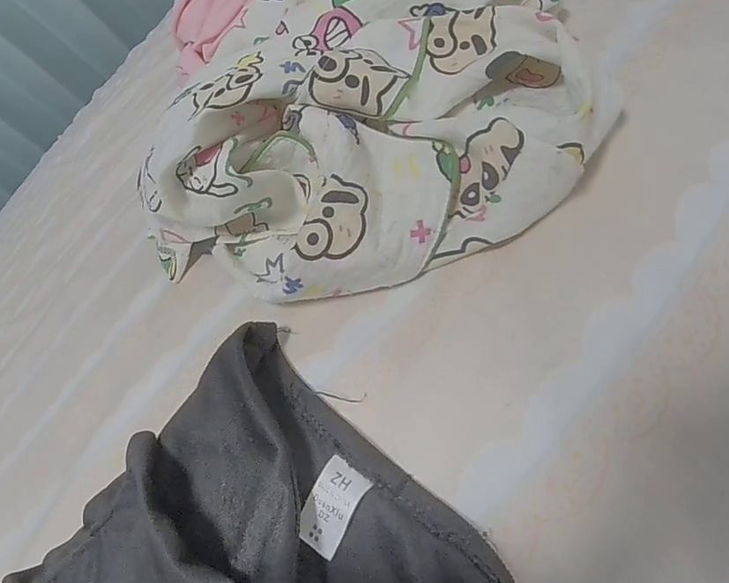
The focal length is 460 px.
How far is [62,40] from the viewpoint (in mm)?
1085

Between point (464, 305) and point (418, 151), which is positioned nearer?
point (464, 305)

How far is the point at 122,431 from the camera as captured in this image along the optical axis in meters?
0.213

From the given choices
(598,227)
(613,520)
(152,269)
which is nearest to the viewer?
(613,520)

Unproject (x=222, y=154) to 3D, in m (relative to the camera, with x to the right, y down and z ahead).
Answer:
(-0.061, -0.064, 0.202)

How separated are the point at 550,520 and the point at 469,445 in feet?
0.111

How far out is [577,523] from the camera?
117 millimetres

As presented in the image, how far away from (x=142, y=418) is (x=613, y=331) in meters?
0.210

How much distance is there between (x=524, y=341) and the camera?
0.156m

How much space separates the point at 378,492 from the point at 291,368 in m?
0.065

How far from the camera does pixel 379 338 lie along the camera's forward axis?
18.1 centimetres

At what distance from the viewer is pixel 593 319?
150mm

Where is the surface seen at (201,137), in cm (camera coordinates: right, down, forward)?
(-7.1, -7.3, 20.1)

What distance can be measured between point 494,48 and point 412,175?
0.215ft

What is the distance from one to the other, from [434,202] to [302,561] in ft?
0.461

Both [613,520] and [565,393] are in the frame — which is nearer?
[613,520]

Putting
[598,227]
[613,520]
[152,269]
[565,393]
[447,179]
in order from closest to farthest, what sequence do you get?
1. [613,520]
2. [565,393]
3. [598,227]
4. [447,179]
5. [152,269]

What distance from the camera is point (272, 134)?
22.4cm

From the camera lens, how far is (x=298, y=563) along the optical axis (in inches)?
5.34

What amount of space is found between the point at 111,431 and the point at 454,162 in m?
0.218

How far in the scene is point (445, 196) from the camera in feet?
0.612

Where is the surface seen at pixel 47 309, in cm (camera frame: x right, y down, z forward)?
(-29.5, 0.7, 36.4)
